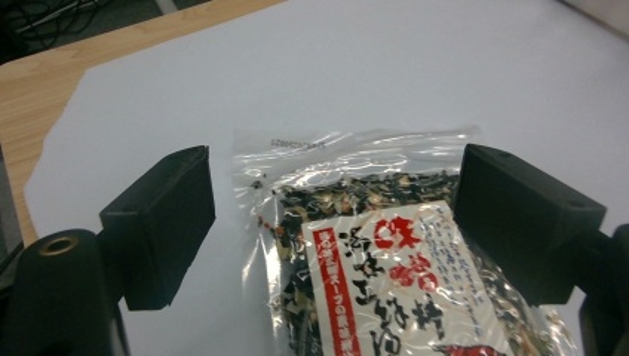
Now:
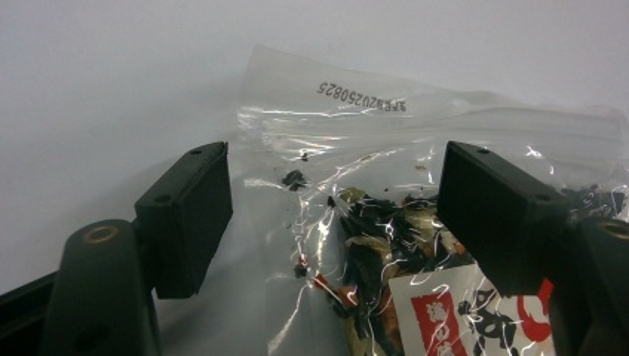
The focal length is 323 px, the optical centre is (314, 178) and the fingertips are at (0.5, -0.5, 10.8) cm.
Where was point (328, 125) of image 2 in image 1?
[278, 159]
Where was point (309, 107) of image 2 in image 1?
[267, 152]
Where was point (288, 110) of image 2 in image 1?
[257, 155]
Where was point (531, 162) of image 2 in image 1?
[398, 162]
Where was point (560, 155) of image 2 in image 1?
[420, 156]
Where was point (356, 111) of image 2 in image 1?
[292, 151]
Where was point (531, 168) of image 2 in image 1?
[397, 165]
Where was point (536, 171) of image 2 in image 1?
[400, 167]
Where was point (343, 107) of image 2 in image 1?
[286, 150]
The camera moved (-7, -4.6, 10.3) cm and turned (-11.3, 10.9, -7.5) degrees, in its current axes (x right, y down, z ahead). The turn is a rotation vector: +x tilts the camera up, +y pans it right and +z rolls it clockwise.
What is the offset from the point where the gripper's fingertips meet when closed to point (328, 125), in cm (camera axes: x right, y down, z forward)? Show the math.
Same point in image 1: (278, 159)
Lens distortion: small
Without the rotation = (278, 159) rotated by (11.3, -10.9, 7.5) degrees = (219, 82)
Shift in x = 219 - 328 = -109 px
Pixels from centre = 219 - 314 = -95 px
Depth = (focal length · move right - pixels from centre · move ahead) / shift = (323 · (-7) - (-95) · 10.3) / (-109) = (-2261 - (-978.5)) / (-109) = -1282.5 / (-109) = 11.8 cm
Right of the camera = (x - centre x) · depth / focal length = (328 - 314) · 11.8 / 323 = 0.5 cm
Down from the camera = (y - centre y) · depth / focal length = (125 - 178) · 11.8 / 323 = -1.9 cm
Offset = (right, down, depth) - fingertips = (0.5, -1.9, 11.8) - (0.5, -0.5, 10.8) = (0.0, -1.4, 1.0) cm
Would closing now pinch that exact spot? maybe
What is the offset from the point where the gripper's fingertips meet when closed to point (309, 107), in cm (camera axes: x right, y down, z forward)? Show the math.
Same point in image 1: (267, 152)
Lens distortion: small
Without the rotation = (267, 152) rotated by (11.3, -10.9, 7.5) degrees = (207, 72)
Shift in x = 207 - 309 = -102 px
Pixels from centre = 207 - 314 = -107 px
Depth = (focal length · move right - pixels from centre · move ahead) / shift = (323 · (-7) - (-107) · 10.3) / (-102) = (-2261 - (-1102.1)) / (-102) = -1158.9 / (-102) = 11.4 cm
Right of the camera = (x - centre x) · depth / focal length = (309 - 314) · 11.4 / 323 = -0.2 cm
Down from the camera = (y - centre y) · depth / focal length = (107 - 178) · 11.4 / 323 = -2.5 cm
Offset = (right, down, depth) - fingertips = (-0.2, -2.5, 11.4) - (0.5, -0.5, 10.8) = (-0.7, -2.0, 0.6) cm
Would closing now pinch that exact spot? maybe
